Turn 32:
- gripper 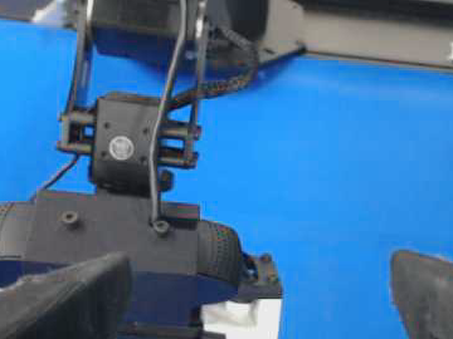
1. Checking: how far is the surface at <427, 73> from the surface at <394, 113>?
3.4 inches
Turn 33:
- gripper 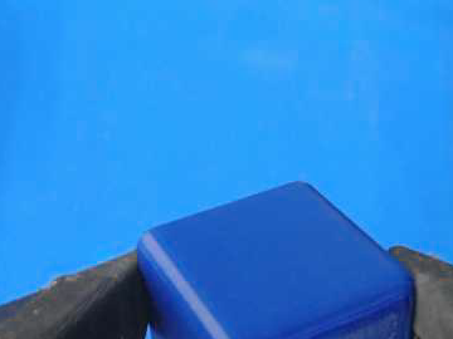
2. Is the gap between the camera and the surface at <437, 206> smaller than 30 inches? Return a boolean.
true
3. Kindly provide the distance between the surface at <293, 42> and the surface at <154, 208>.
5.3 inches
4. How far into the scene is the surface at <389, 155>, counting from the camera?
18.2 inches
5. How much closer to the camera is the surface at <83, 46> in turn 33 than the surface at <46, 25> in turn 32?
12.5 inches
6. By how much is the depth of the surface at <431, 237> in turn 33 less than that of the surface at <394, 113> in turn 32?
10.9 inches
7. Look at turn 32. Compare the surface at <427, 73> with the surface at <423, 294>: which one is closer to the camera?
the surface at <423, 294>
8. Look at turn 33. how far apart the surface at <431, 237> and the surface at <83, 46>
8.5 inches
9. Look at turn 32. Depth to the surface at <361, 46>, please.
32.1 inches
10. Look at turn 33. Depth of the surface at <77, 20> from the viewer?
18.1 inches
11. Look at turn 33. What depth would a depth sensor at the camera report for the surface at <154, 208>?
16.6 inches
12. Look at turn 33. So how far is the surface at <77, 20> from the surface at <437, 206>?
8.8 inches
